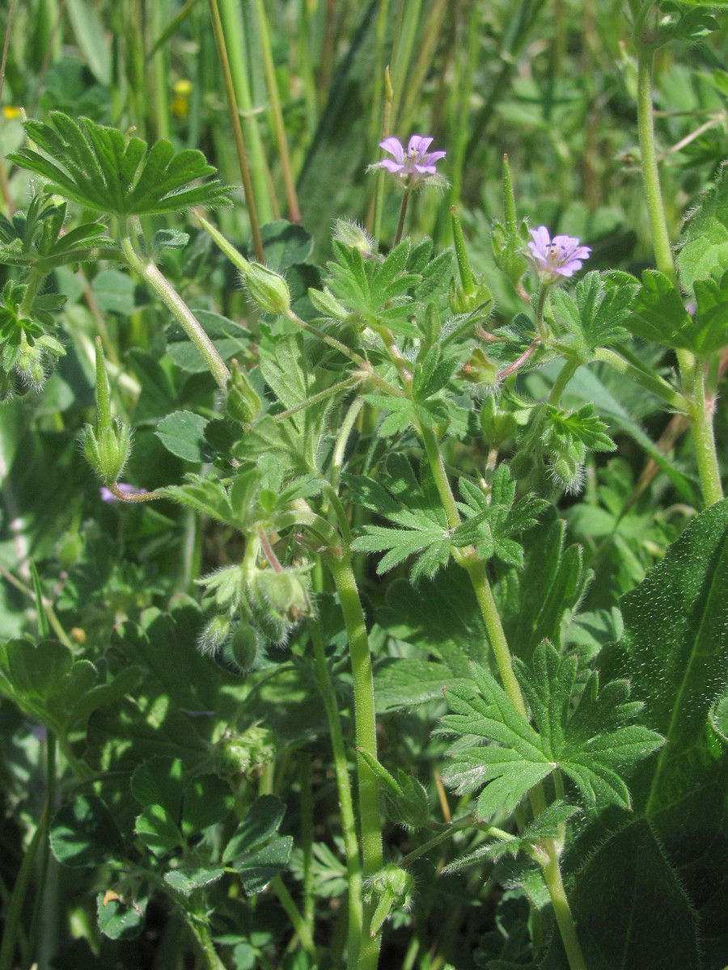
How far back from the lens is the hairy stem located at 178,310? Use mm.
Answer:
Its depth is about 175 millimeters.
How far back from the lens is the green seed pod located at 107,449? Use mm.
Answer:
Its depth is about 175 millimeters.
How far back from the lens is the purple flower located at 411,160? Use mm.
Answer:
Its depth is about 183 millimeters.
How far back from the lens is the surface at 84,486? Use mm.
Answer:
Its depth is about 254 millimeters.
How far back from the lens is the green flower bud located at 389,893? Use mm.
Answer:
Its depth is about 167 millimeters.
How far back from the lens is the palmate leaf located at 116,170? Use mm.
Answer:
Its depth is about 168 millimeters.
